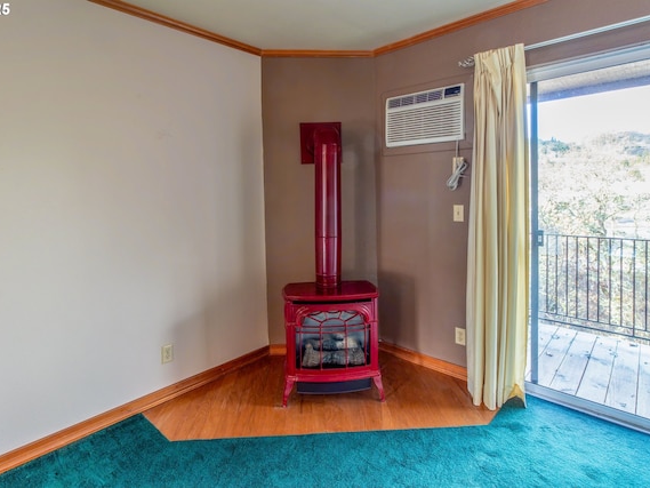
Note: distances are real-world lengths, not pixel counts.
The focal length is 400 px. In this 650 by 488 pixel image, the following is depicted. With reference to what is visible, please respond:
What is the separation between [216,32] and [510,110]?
73.7 inches

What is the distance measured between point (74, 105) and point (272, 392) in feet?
6.45

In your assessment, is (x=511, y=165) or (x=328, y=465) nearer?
(x=328, y=465)

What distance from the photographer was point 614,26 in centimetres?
195

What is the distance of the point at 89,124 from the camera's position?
6.83 feet

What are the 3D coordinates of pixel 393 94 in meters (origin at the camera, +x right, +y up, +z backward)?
(0.50, 1.08, -2.90)

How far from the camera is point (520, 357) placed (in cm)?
233

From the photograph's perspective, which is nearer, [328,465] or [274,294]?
[328,465]

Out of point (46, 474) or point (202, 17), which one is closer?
point (46, 474)

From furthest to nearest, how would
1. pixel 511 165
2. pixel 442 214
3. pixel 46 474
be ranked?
pixel 442 214, pixel 511 165, pixel 46 474

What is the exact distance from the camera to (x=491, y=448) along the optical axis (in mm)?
1963

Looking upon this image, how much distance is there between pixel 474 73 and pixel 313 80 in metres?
1.16

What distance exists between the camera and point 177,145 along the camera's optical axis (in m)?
2.48

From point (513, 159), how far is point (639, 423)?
1.54 m

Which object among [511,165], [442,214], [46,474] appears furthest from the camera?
[442,214]

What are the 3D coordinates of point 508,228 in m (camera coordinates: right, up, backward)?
(1.03, 0.09, -2.25)

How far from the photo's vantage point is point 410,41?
9.03 ft

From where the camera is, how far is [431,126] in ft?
8.78

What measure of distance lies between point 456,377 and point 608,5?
2.27 metres

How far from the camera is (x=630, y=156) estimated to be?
7.46 ft

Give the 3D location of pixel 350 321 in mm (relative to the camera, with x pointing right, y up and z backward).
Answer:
(151, -464, -2399)

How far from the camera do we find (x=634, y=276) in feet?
9.54

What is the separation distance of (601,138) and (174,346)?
2.84 metres
